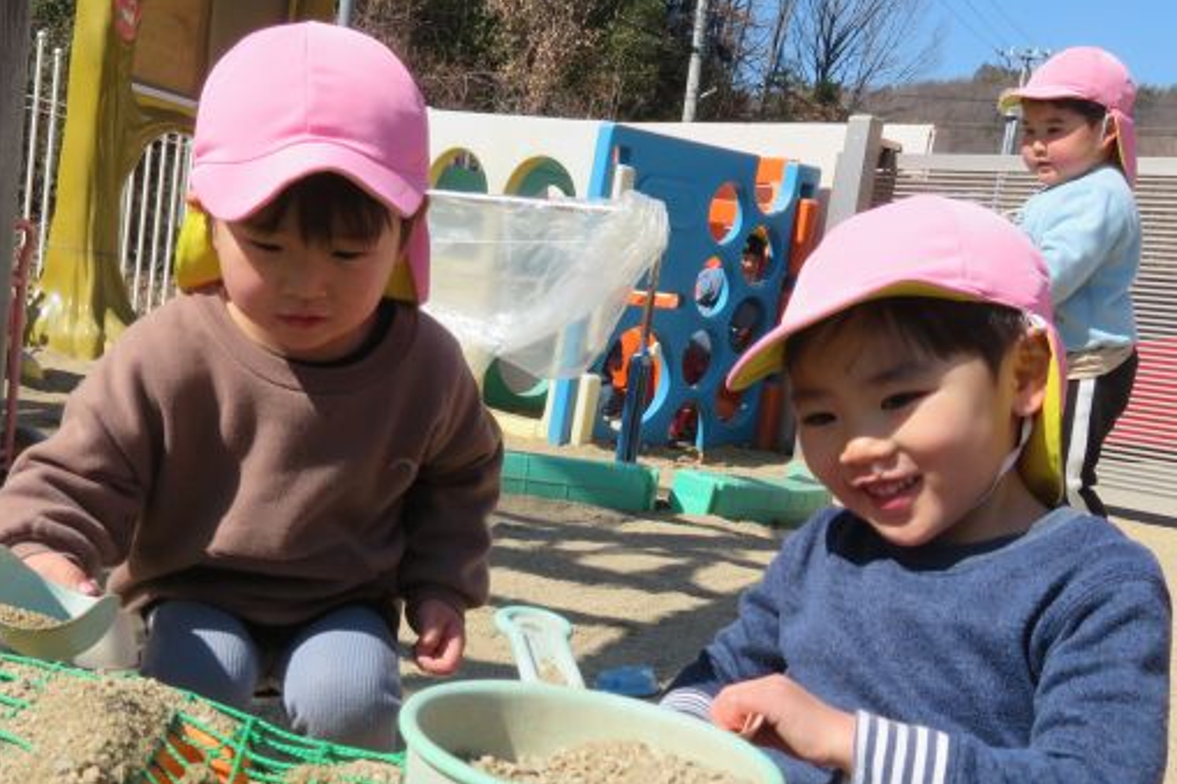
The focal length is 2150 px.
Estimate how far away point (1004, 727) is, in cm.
138.1
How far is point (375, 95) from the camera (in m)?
1.580
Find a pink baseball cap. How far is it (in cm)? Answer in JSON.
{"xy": [928, 269], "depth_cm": 133.5}
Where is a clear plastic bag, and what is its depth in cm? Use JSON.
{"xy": [539, 274], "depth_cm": 452.8}
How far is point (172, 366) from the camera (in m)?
1.687
